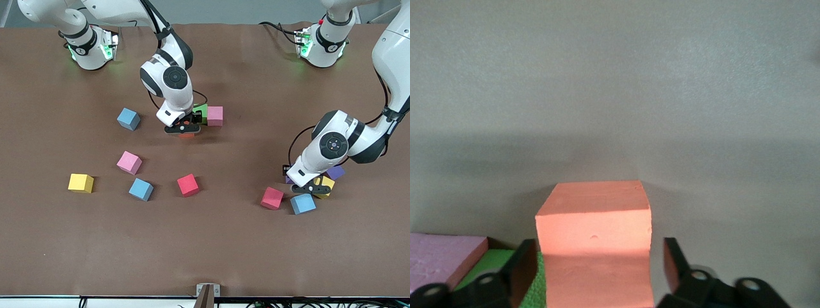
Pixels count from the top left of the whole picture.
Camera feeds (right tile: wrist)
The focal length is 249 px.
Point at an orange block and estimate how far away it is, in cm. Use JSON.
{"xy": [594, 219], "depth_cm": 12.8}
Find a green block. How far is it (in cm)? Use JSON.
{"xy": [487, 265], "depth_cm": 18.2}
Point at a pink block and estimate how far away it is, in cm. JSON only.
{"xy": [439, 257], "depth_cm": 17.1}
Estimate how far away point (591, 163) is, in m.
0.181
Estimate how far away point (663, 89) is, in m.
0.175
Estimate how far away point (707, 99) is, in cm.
17.8
